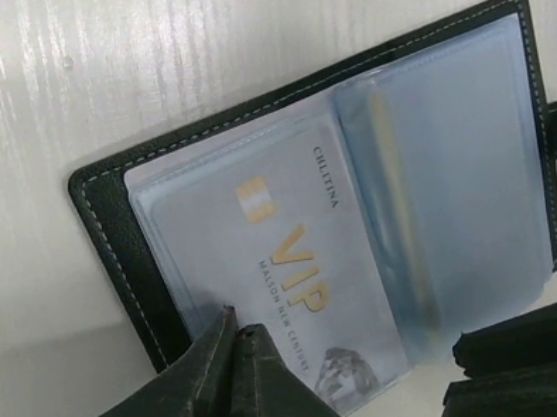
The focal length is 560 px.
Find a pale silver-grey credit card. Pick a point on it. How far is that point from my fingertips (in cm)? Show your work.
Where the fingertips would meet: at (237, 336), depth ~ 14.9 cm
Pale silver-grey credit card: at (252, 225), depth ~ 15.3 cm
Forward = object depth - fingertip depth = 15.3 - 14.9 = 0.4 cm
Right of the fingertips ~ 0.4 cm
Down from the fingertips ~ -3.0 cm
Total distance = sqrt(forward**2 + right**2 + down**2) = sqrt(0.4**2 + 0.4**2 + (-3.0)**2) = 3.1 cm
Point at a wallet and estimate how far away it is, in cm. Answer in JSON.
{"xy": [368, 207], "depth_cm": 16.4}
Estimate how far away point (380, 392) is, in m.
0.182
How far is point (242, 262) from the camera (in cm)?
15.3
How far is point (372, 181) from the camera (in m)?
0.162
